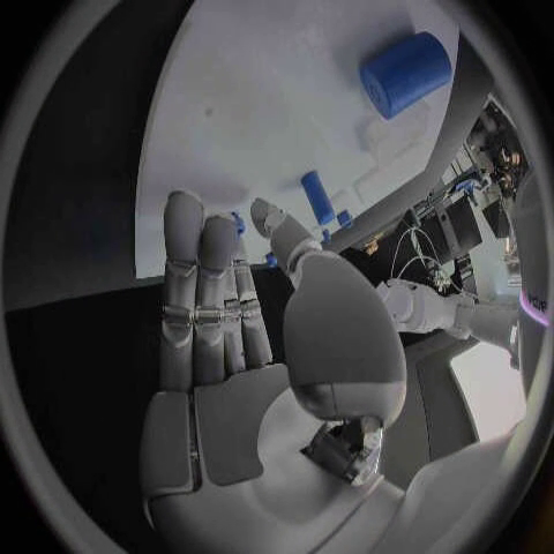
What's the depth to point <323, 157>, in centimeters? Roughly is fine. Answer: The depth is 12 centimeters.
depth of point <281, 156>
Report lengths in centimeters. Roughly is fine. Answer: Somewhere near 11 centimeters.
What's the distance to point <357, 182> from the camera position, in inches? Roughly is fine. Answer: 7 inches from the camera.
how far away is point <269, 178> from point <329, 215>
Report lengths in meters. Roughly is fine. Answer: Around 0.06 meters.
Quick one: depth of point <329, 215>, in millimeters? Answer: It's 117 millimeters away.
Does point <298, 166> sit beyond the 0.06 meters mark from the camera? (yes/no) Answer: Yes
